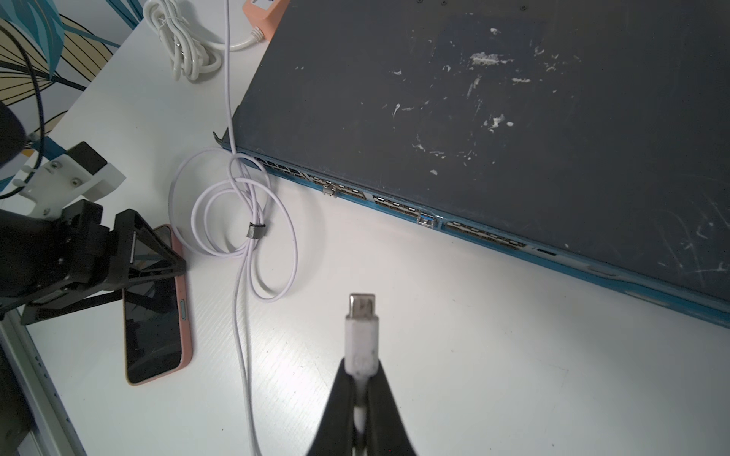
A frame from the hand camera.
**Is the separation between the spot at (503, 184) and the camera under 46cm?**
Yep.

**Is the spot at (544, 425) farther from the camera than the spot at (230, 421)?**
Nope.

**How far is the spot at (546, 82) from where the picture was taken?**
About 20.0cm.

